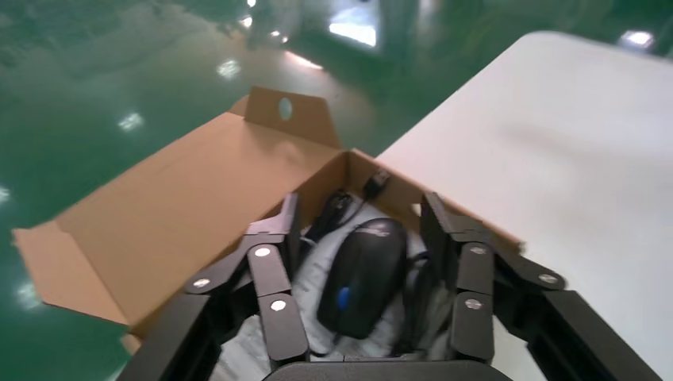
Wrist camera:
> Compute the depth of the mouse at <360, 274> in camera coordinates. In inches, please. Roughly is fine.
10in.
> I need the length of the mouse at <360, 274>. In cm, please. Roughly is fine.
10cm.
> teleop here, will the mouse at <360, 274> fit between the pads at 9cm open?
Yes.
